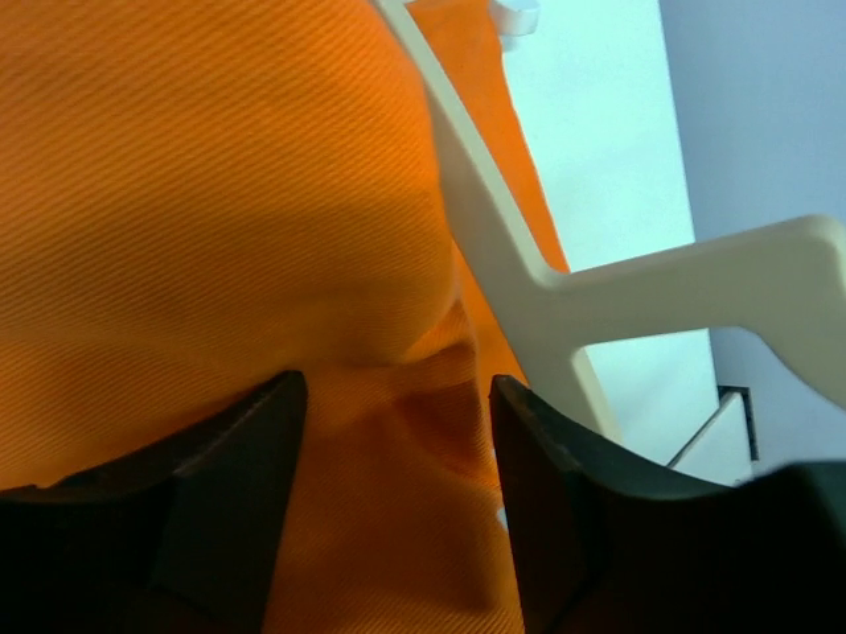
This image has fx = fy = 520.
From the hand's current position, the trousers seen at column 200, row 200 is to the left.
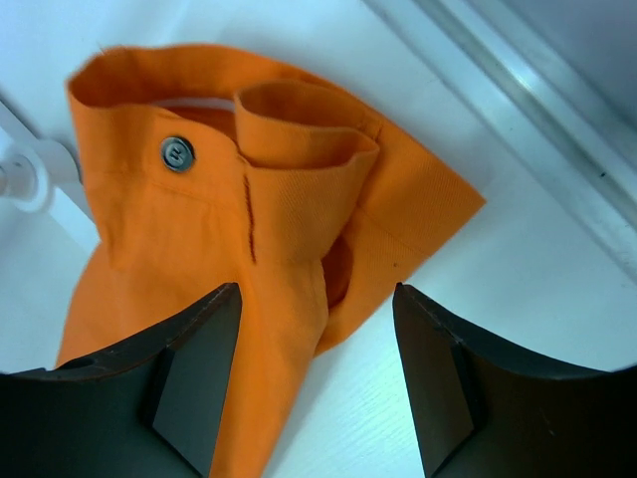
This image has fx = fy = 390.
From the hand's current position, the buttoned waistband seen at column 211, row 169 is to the left.
